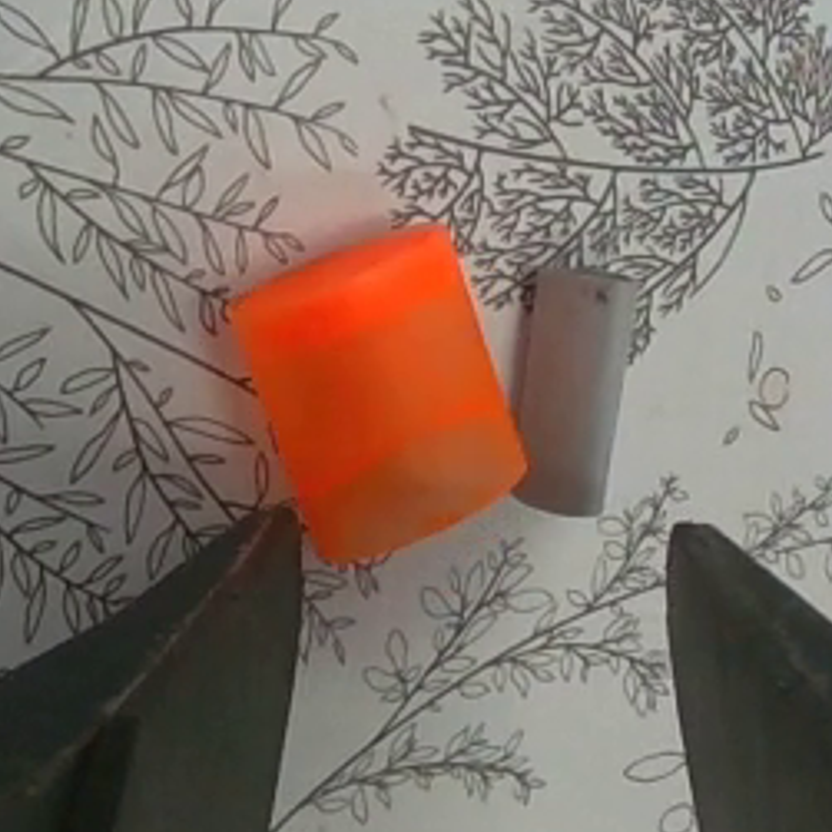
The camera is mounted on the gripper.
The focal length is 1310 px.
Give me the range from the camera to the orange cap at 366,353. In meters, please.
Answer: 0.137 meters
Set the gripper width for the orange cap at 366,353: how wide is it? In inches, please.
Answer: 1.0 inches
